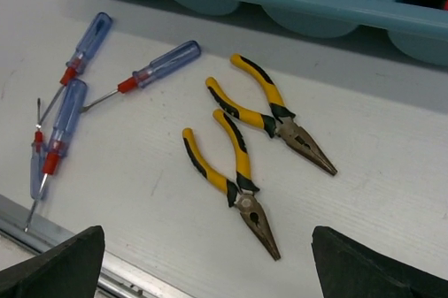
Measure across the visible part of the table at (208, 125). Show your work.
Real size ≈ 28.8 cm
Edge pixels: (172, 283), (233, 24)
Apparent size = √((233 − 172)² + (283 − 24)²) = 266 px
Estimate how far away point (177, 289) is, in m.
0.342
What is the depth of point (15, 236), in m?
0.402
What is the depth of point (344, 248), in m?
0.114
